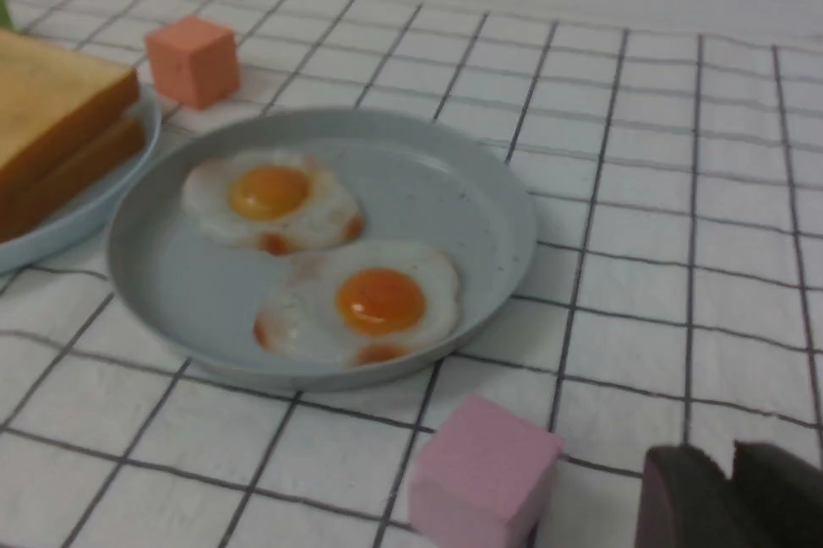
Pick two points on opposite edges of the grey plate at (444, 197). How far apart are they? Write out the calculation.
Real size: about 18.2 cm
Edges: (106, 249), (533, 249)
Size in pixels = 533 - 106 = 427 px
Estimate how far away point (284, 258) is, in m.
0.343
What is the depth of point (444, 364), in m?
0.302
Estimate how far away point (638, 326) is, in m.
0.319
